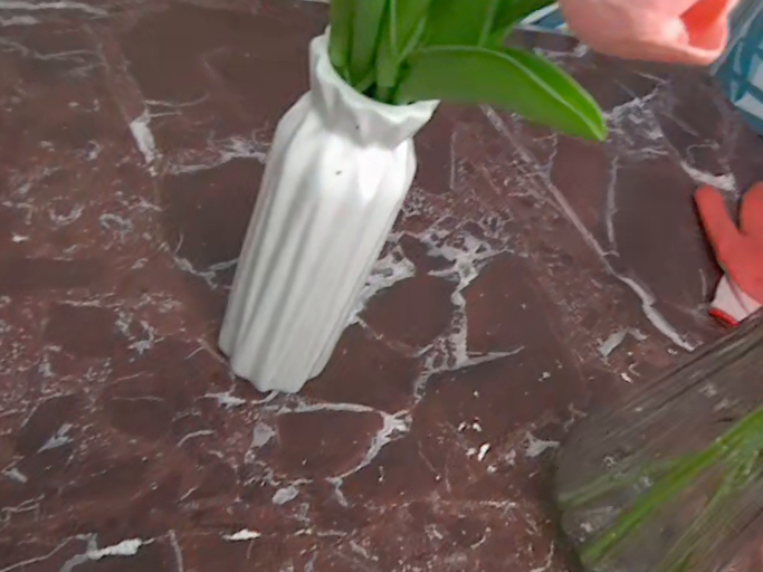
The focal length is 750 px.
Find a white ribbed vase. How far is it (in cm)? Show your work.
Location: (313, 256)
Edges: (257, 194), (383, 246)
Apparent size = sqrt((383 - 257)**2 + (246 - 194)**2) = 136 px
Actual size ~ 5.7 cm
Depth = focal length * actual size / apparent size = 750 * 5.7 / 136 = 31.4 cm
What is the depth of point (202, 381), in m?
0.388
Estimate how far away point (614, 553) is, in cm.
37.8
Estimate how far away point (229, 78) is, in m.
0.537
